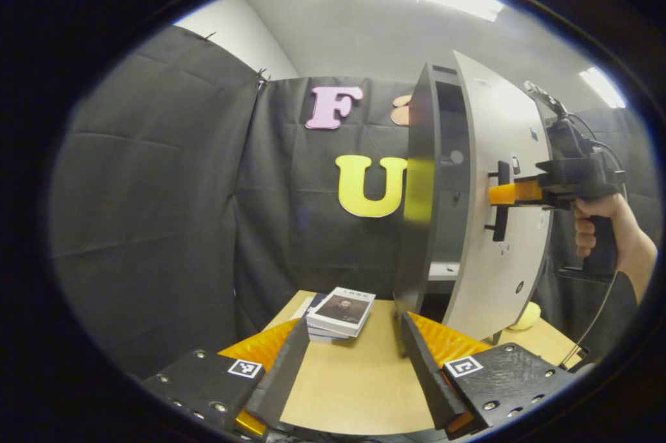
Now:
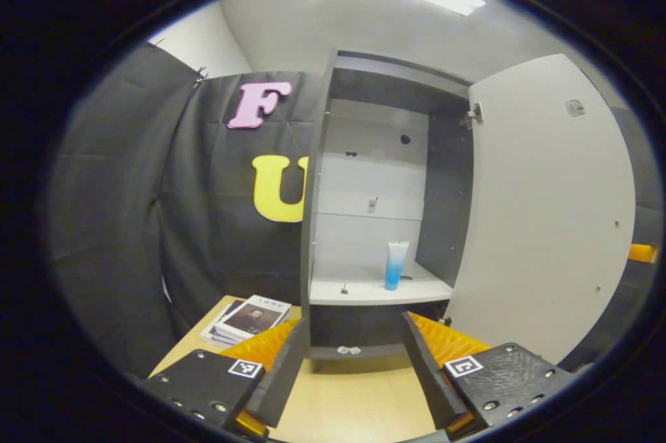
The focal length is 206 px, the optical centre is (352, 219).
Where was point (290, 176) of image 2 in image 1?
[372, 175]
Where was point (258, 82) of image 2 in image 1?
[329, 86]
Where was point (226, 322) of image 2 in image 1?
[317, 312]
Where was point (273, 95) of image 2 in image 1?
[346, 99]
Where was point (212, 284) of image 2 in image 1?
[286, 278]
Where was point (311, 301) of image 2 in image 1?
[429, 276]
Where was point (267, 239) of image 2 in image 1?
[351, 234]
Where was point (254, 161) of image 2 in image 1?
[338, 160]
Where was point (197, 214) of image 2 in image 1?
[277, 209]
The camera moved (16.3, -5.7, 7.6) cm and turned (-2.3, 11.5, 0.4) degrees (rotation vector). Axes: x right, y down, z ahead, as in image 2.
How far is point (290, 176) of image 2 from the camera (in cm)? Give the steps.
In image 1: (372, 175)
Lens distortion: too large to triangulate
Estimated depth ≈ 77.2 cm
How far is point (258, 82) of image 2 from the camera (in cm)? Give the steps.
In image 1: (329, 86)
Lens distortion: too large to triangulate
Estimated depth ≈ 71.5 cm
